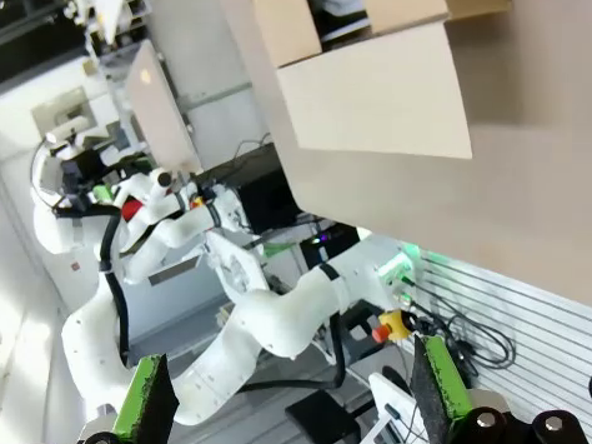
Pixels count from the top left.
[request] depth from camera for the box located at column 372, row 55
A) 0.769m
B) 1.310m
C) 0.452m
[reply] C)
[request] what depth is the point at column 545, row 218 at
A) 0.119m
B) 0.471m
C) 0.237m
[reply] B)
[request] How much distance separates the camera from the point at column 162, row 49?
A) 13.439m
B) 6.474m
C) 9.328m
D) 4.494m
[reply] D)
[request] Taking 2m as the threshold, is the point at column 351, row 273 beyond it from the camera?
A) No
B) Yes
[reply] A)
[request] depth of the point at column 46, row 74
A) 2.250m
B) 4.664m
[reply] B)
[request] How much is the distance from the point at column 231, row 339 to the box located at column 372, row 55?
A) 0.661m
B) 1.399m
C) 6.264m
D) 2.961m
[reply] A)
